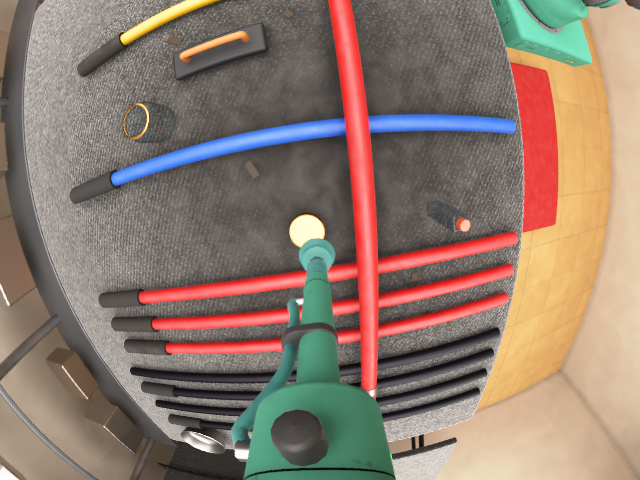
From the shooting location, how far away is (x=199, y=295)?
42.3 centimetres

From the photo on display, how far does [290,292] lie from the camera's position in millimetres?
448

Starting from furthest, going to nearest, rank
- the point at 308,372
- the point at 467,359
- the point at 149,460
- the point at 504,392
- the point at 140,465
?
the point at 504,392, the point at 149,460, the point at 140,465, the point at 467,359, the point at 308,372

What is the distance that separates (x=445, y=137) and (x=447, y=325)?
377mm

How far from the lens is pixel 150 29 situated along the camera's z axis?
272 millimetres

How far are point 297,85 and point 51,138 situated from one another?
614 mm

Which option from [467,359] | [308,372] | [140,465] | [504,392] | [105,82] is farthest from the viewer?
[504,392]

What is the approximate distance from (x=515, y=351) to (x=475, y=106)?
2.067 meters

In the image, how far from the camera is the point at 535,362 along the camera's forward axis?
156.9cm

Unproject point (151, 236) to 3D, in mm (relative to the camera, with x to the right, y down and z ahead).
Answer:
(-321, -7, 413)

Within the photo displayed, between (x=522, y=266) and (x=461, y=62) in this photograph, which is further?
(x=522, y=266)

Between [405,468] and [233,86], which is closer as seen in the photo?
[233,86]

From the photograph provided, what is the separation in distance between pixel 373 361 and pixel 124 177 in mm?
567

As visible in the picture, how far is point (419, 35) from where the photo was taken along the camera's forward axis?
0.301m

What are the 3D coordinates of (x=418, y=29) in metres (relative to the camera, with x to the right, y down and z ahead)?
(0.162, -0.346, 0.297)

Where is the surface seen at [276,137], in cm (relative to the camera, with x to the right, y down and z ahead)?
(-6.2, -14.6, 33.9)

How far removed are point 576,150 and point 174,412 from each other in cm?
246.5

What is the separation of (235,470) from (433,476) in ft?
3.943

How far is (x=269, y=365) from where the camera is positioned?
511 millimetres

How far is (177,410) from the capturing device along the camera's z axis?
23.80 inches

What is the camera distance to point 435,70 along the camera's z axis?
321 millimetres

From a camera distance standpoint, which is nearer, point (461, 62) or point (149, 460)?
point (461, 62)

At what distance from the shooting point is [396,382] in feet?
1.647
